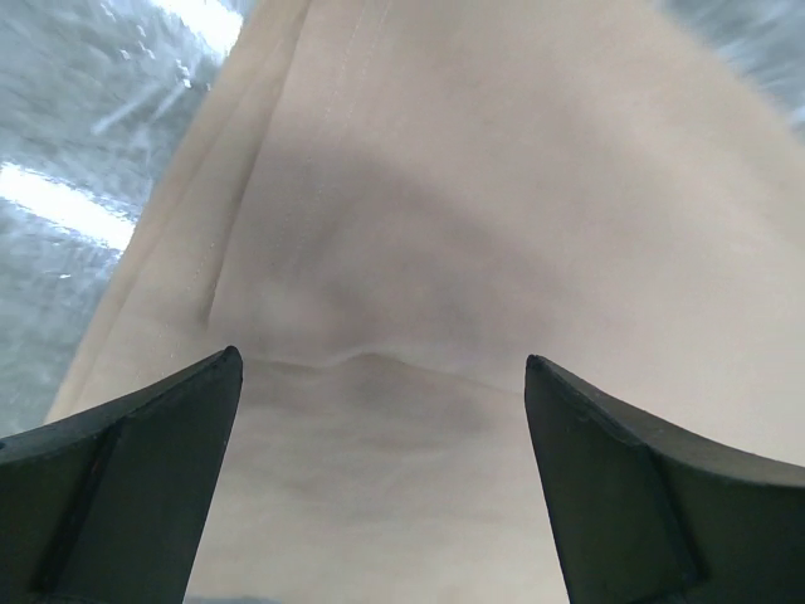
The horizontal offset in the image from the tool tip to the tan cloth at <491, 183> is 0.039 m to the right.
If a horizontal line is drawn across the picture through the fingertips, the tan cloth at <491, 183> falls above it.
